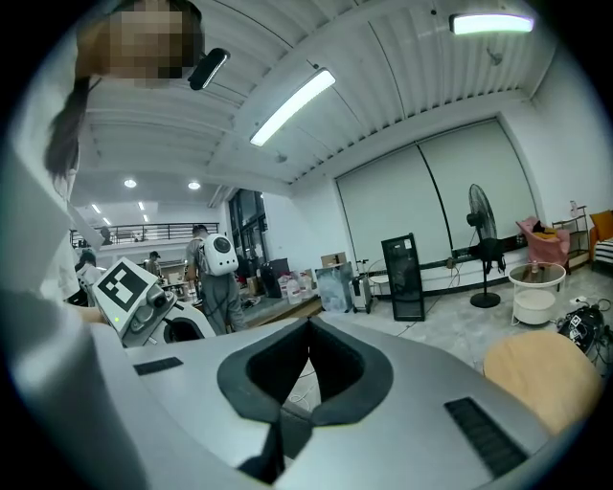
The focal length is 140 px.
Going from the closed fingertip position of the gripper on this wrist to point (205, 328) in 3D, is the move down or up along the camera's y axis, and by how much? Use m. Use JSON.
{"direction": "down", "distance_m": 0.070}

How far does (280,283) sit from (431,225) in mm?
3234

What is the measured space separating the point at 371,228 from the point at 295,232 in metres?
1.902

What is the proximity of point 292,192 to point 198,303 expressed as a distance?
10.592 ft

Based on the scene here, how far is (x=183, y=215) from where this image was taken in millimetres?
6094

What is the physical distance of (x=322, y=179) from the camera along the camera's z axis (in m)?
3.136

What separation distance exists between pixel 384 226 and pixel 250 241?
17.084 feet

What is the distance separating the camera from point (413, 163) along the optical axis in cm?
209.6

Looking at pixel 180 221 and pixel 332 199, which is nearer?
pixel 332 199

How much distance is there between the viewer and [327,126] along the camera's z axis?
1.974 meters

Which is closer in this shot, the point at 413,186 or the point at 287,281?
the point at 413,186

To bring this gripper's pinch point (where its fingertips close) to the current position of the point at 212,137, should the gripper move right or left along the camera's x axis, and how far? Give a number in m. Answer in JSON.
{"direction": "left", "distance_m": 1.421}

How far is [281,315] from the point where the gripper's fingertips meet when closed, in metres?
2.571

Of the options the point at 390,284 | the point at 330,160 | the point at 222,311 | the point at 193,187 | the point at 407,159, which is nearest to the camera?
the point at 222,311

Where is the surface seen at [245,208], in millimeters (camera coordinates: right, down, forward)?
(-2931, -1782, 6255)

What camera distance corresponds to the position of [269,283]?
3395 mm

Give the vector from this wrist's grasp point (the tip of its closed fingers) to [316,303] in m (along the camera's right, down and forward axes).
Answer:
(0.166, 1.135, 2.748)

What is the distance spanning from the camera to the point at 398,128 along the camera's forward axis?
6.292 ft

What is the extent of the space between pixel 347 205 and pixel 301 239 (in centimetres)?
141.9

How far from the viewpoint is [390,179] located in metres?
2.414

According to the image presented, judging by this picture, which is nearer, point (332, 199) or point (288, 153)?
point (288, 153)

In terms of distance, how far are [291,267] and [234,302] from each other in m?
2.494

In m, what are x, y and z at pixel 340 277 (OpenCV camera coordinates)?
(0.538, 0.521, 2.385)

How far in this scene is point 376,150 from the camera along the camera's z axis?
7.514 feet

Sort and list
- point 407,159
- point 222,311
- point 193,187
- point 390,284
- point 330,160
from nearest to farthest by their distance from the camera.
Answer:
point 222,311 → point 390,284 → point 407,159 → point 330,160 → point 193,187

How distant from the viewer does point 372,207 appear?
2.706 metres

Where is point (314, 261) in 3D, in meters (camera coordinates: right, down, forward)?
(0.140, 0.370, 3.447)
